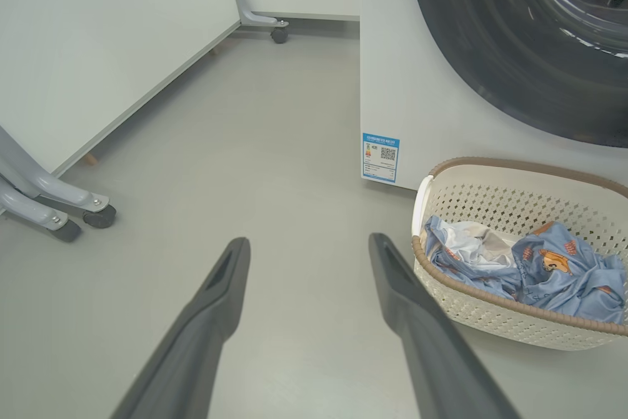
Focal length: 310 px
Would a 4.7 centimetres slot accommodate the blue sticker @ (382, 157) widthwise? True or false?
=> false
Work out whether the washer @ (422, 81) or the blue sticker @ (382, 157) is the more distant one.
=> the blue sticker
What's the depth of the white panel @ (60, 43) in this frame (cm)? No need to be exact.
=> 65 centimetres
